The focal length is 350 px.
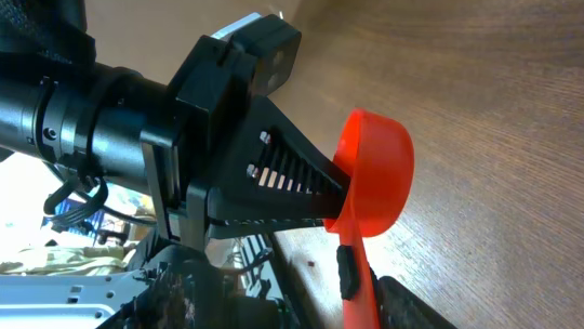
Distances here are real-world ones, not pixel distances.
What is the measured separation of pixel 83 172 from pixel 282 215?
94 mm

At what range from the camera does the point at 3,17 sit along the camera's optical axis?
12.7 centimetres

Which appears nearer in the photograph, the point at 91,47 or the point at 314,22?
the point at 91,47

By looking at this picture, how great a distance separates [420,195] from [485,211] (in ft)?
0.211

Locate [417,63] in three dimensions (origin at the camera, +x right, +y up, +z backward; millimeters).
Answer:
(135, 108, -378)

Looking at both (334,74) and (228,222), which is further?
(334,74)

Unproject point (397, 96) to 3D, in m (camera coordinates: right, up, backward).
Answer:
(0.116, 0.075, -0.390)

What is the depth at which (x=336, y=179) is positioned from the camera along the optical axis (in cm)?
18.0

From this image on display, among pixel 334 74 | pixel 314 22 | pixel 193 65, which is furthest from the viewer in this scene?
pixel 314 22

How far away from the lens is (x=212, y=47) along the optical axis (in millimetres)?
153

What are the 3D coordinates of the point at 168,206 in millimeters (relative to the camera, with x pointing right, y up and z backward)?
(-58, -20, -164)

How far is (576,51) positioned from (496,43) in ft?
0.216

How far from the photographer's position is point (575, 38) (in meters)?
0.245

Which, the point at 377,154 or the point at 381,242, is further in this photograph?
the point at 381,242

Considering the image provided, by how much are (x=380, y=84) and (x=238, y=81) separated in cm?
30.6

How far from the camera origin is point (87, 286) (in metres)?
0.309

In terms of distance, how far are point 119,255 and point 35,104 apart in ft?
5.338

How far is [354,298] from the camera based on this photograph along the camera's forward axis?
0.102 metres

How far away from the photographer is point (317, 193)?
0.587 ft

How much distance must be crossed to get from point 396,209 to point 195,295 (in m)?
0.237

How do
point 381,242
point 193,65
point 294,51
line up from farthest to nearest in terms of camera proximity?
point 381,242 > point 294,51 > point 193,65

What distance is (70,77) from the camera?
153mm

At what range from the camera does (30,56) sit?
0.502ft
